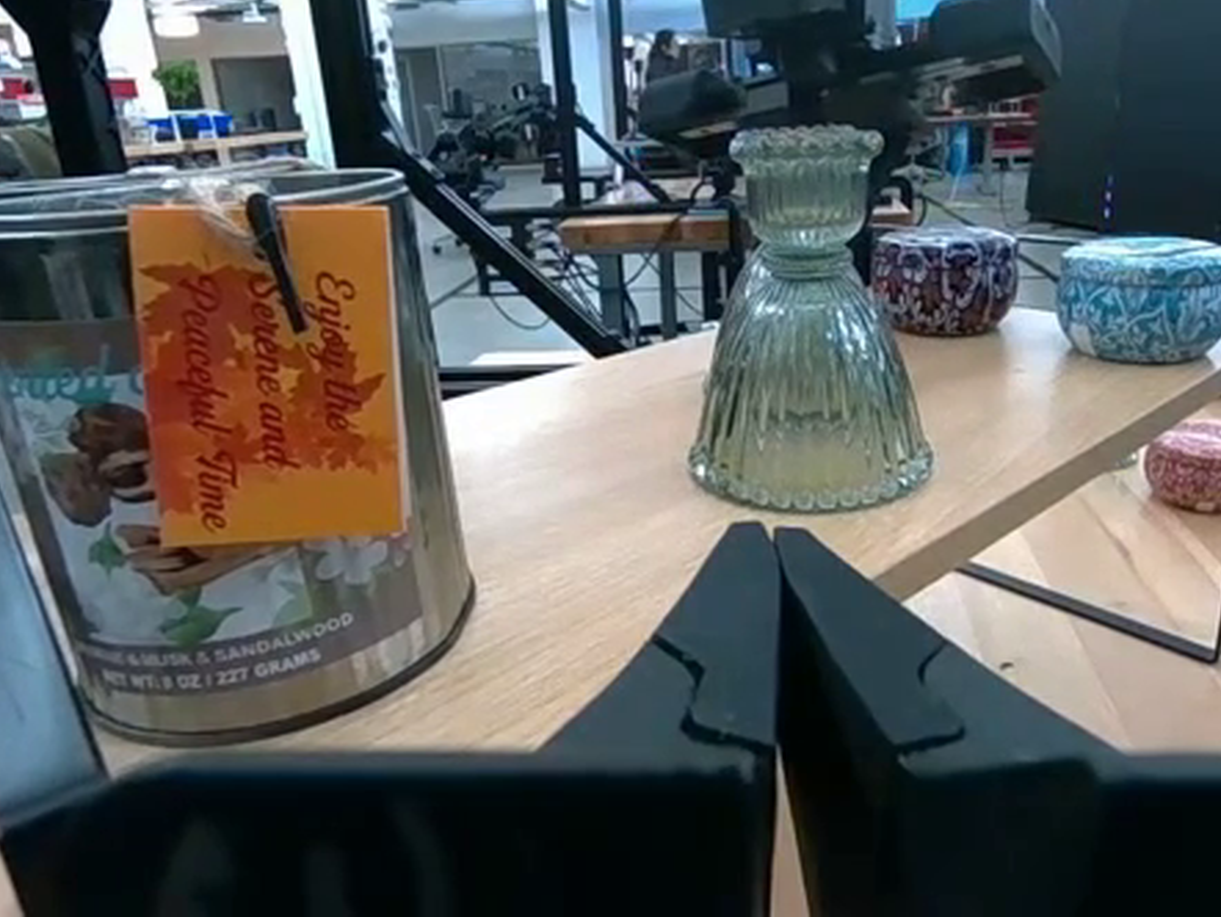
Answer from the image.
how wide is the orange tag, more than 2cm?
=> yes
which of the orange tag and the purple patterned holder does the camera see from farther away
=> purple patterned holder
